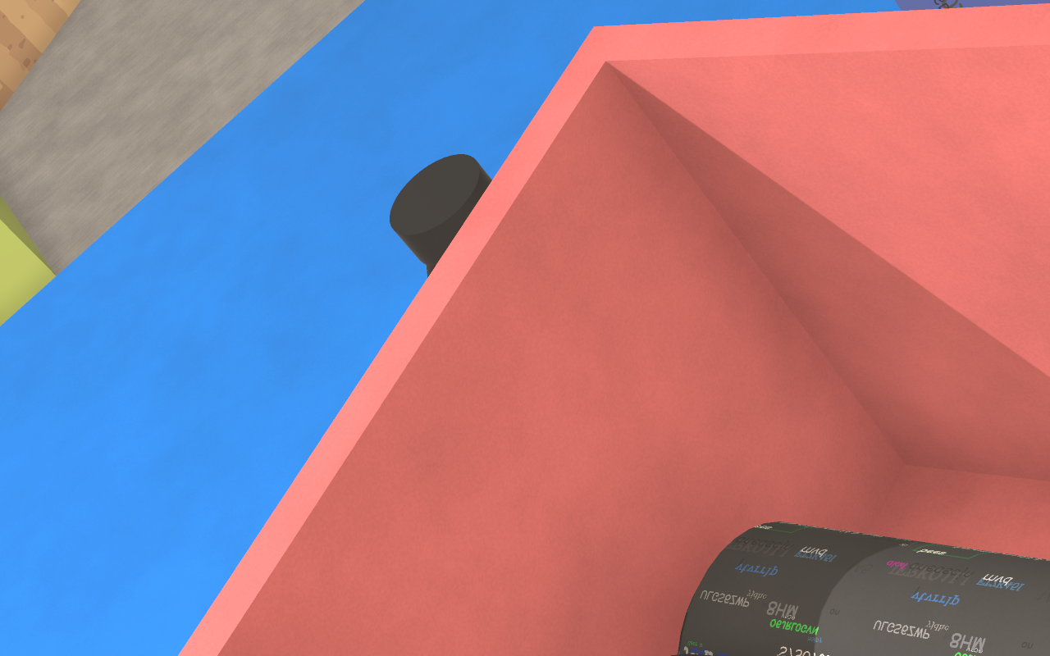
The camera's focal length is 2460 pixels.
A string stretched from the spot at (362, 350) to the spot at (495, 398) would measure 13 in.
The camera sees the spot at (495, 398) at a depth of 23 in.
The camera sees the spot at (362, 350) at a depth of 36 in.
